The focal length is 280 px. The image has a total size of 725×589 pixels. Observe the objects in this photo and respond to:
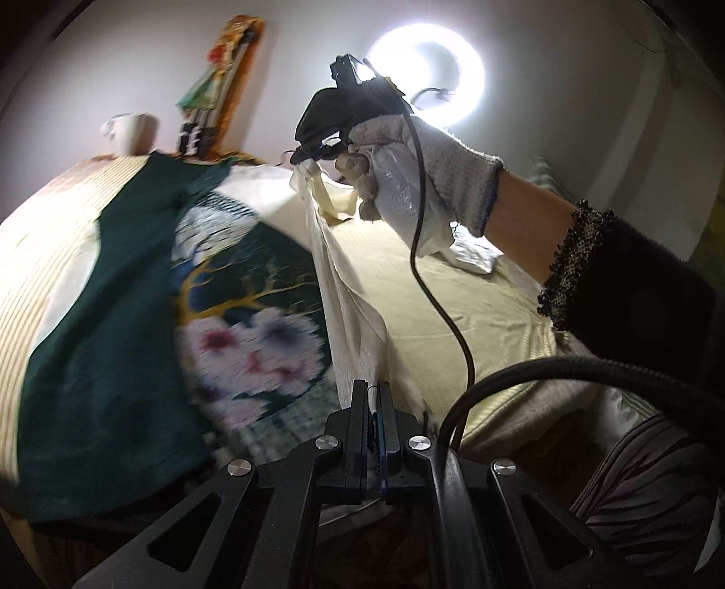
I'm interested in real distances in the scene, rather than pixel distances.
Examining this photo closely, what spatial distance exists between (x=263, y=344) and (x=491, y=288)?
433 mm

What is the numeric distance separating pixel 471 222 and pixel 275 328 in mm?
155

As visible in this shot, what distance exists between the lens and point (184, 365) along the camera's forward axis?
141mm

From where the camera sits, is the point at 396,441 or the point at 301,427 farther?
the point at 301,427

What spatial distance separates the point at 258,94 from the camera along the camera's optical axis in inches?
17.14

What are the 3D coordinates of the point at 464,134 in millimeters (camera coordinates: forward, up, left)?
(659, 524, -290)

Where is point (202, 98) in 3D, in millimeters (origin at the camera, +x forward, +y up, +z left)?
(349, 415, 316)

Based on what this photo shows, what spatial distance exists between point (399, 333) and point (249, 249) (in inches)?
6.73

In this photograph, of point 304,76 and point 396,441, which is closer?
point 396,441

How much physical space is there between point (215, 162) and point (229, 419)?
52.8 cm

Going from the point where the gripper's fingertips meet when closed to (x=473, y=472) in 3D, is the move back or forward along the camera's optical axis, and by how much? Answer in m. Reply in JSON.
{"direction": "back", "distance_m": 0.064}

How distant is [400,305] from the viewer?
0.301m

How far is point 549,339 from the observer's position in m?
0.413

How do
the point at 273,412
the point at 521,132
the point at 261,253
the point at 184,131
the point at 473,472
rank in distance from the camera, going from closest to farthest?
the point at 473,472 → the point at 273,412 → the point at 261,253 → the point at 184,131 → the point at 521,132

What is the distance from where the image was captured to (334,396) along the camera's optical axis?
0.175 m

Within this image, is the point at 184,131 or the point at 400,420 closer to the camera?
the point at 400,420

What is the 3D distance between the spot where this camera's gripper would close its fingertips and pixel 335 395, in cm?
5.3

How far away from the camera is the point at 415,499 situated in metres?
0.065

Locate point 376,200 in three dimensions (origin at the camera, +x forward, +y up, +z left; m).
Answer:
(0.191, 0.082, -0.008)

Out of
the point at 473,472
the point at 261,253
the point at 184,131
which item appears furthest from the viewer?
the point at 184,131

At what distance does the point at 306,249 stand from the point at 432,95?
54.3 centimetres

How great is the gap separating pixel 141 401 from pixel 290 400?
0.298 feet

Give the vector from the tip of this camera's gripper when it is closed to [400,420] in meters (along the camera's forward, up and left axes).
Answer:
(-0.037, -0.003, -0.013)

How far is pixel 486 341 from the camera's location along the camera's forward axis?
321 mm

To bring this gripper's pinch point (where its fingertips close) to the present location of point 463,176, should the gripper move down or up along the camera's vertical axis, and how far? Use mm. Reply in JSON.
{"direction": "up", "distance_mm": 119}

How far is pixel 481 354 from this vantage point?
0.296 metres

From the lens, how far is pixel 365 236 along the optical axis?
0.406 meters
